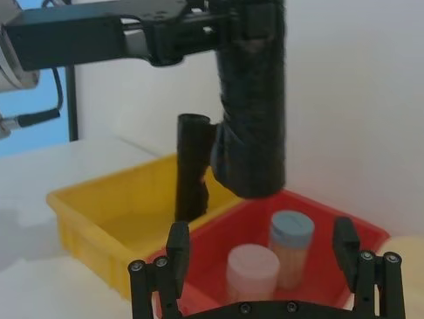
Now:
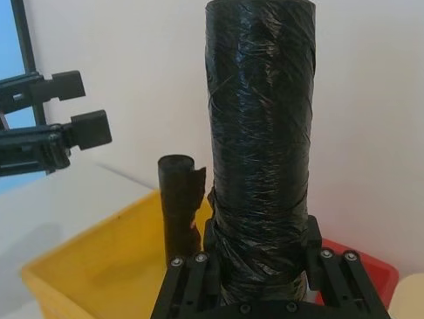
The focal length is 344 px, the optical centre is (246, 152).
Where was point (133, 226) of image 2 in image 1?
[147, 179]
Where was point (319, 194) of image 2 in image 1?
[316, 161]
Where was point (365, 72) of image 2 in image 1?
[359, 47]
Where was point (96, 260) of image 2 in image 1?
[112, 202]
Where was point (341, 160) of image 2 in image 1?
[336, 128]
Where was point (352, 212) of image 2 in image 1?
[344, 178]
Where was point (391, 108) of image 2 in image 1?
[380, 78]
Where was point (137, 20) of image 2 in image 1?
out of view
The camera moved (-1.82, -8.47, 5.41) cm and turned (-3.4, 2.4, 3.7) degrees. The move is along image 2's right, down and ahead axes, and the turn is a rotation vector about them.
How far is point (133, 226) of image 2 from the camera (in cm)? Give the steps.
Match in image 1: (147, 179)
Lens distortion: small
Corrected for the turn = (147, 179) rotated by (3.4, -2.4, -3.7) degrees = (133, 166)
Shift in y = 166 − 226 = -60 px
Pixels from centre = 166 − 152 = 14 px
Depth = (focal length × move down − pixels from centre × move ahead) / shift = (344 × (-8.47) − 14 × 5.41) / (-60) = (-2913.68 − 75.74) / (-60) = -2989.42 / (-60) = 49.8 cm
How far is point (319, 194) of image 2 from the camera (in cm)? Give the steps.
Match in image 1: (316, 161)
Lens distortion: small
Corrected for the turn = (316, 161) rotated by (3.4, -2.4, -3.7) degrees = (301, 137)
Shift in y = 137 − 194 = -57 px
Pixels from centre = 137 − 152 = -15 px
Depth = (focal length × move down − pixels from centre × move ahead) / shift = (344 × (-8.47) − (-15) × 5.41) / (-57) = (-2913.68 − (-81.15)) / (-57) = -2832.53 / (-57) = 49.7 cm
